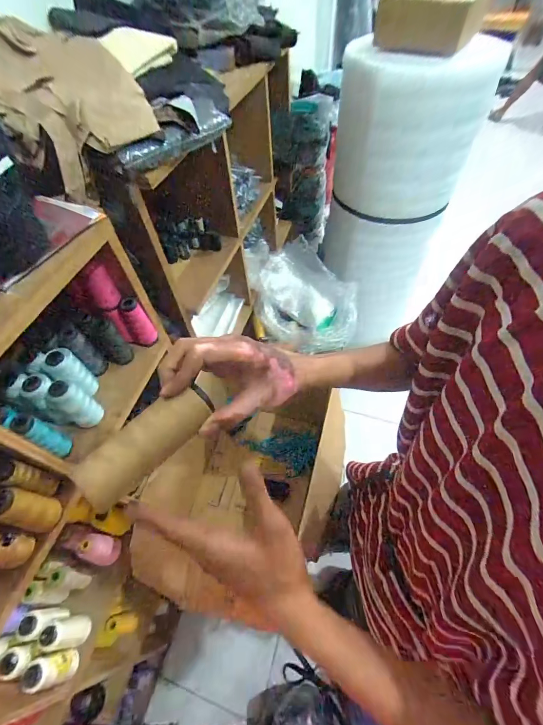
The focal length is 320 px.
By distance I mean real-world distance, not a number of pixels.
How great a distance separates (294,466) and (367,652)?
755 mm

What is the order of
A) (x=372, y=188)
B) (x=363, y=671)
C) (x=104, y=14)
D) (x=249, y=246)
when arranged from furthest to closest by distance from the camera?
1. (x=249, y=246)
2. (x=372, y=188)
3. (x=104, y=14)
4. (x=363, y=671)

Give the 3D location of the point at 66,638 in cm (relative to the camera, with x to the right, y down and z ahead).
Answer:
(-39.2, 52.7, 62.1)

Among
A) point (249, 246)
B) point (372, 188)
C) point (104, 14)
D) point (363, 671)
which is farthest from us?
point (249, 246)

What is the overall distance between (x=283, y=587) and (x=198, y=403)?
16.8 centimetres

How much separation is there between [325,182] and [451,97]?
71.0 centimetres

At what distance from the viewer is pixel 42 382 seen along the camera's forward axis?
55.1cm

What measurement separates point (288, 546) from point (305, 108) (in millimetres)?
1430

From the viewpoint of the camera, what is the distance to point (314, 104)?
1203 millimetres

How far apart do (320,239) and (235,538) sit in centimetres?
177.2

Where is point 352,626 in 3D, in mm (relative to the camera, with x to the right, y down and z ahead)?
(72, 235, 289)

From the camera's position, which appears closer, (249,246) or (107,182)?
(107,182)

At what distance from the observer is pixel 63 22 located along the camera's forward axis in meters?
0.634

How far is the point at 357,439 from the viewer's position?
1.043 m

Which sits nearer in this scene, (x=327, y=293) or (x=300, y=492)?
(x=300, y=492)

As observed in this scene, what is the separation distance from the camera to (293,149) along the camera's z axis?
1.322 m

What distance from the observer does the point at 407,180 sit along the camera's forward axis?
1072 millimetres

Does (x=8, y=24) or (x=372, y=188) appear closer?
(x=8, y=24)

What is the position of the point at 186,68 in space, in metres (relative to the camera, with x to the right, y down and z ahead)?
(-0.186, -0.645, 0.712)

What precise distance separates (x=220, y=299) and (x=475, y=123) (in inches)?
39.21

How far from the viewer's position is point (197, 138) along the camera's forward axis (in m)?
0.608

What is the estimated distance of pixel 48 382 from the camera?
1.807 ft

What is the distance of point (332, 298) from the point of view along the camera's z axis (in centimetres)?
120.3
